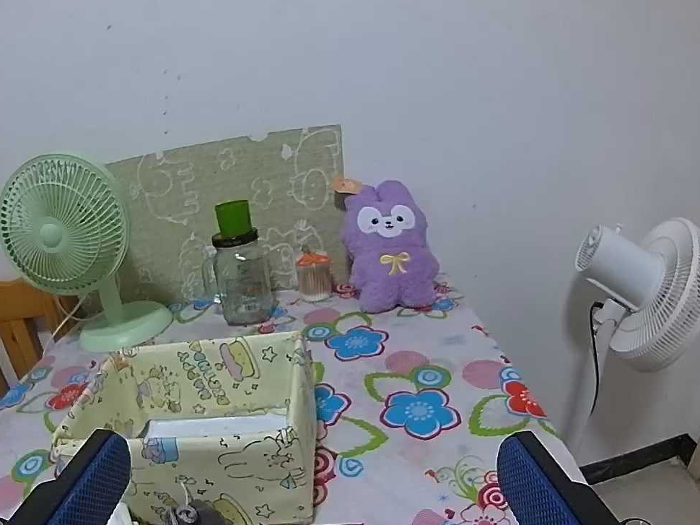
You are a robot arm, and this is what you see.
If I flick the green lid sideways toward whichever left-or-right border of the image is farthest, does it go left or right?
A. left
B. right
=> B.
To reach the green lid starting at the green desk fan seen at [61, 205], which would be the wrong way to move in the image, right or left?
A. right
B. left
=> B.
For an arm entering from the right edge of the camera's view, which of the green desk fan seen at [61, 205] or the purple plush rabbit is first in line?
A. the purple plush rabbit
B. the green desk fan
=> A.
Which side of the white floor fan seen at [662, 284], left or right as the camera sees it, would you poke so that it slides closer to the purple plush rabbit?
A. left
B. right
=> B.
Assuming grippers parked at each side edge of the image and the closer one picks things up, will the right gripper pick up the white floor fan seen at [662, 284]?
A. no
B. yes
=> B.
